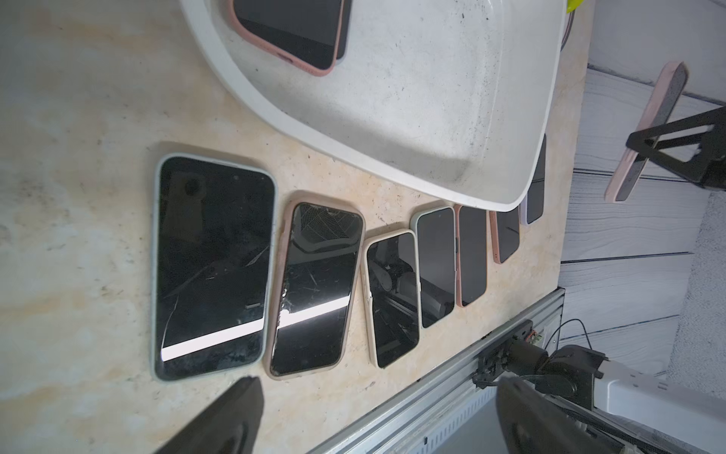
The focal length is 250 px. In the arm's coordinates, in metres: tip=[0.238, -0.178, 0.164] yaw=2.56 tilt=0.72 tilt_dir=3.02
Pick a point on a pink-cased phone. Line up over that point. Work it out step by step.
Pink-cased phone: at (290, 28)
Going straight down, the gripper lands at: (262, 279)
Error right in the image ~ 0.028 m
Error up in the image ~ 0.174 m
Image right, in the arm's axes = (cos(yaw), sin(yaw)) = (cos(2.56), sin(2.56)) = (-0.836, 0.549)
Image up, in the arm's axes = (-sin(yaw), cos(yaw)) = (-0.549, -0.836)
Move = error right * image right + error up * image up = 0.028 * (-0.836, 0.549) + 0.174 * (-0.549, -0.836) = (-0.119, -0.130) m
Target = tip + move = (0.238, -0.178) + (-0.119, -0.130) = (0.119, -0.308) m
Distance to move = sqrt((-0.119)**2 + (-0.130)**2) = 0.176 m
Lined up already (within 0.02 m)? 0.176 >= 0.02, so no
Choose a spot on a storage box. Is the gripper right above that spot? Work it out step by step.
Storage box: at (413, 118)
Going straight down, the gripper lands at: (262, 279)
Error right in the image ~ 0.163 m
Error up in the image ~ 0.140 m
Image right, in the arm's axes = (cos(yaw), sin(yaw)) = (cos(2.56), sin(2.56)) = (-0.836, 0.549)
Image up, in the arm's axes = (-sin(yaw), cos(yaw)) = (-0.549, -0.836)
Move = error right * image right + error up * image up = 0.163 * (-0.836, 0.549) + 0.140 * (-0.549, -0.836) = (-0.213, -0.028) m
Target = tip + move = (0.238, -0.178) + (-0.213, -0.028) = (0.025, -0.206) m
Distance to move = sqrt((-0.213)**2 + (-0.028)**2) = 0.215 m
Lined up (within 0.02 m)? 0.215 >= 0.02, so no
